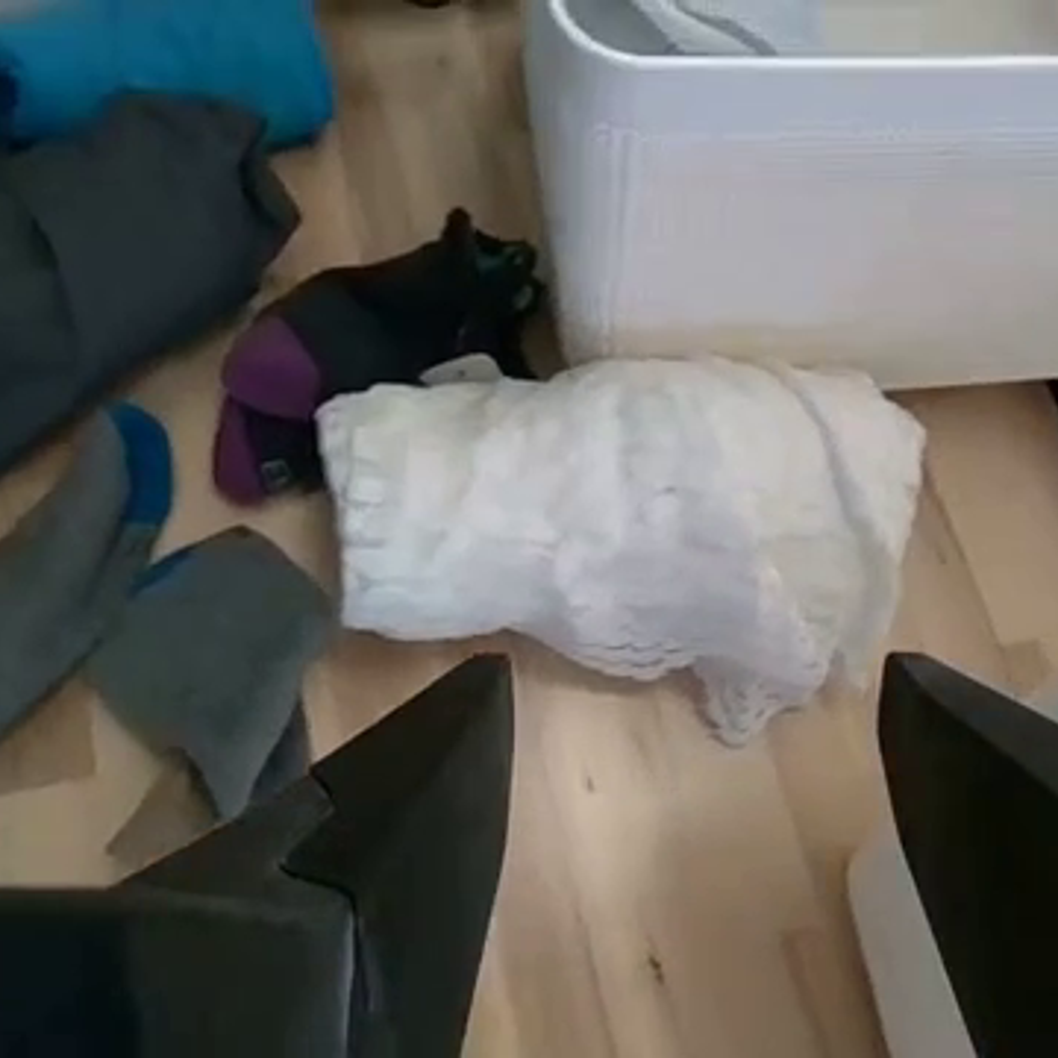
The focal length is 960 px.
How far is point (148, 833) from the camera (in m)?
0.32
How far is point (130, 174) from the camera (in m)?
0.36
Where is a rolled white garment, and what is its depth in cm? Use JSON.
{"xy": [621, 524], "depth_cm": 34.7}
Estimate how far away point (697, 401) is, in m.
0.36
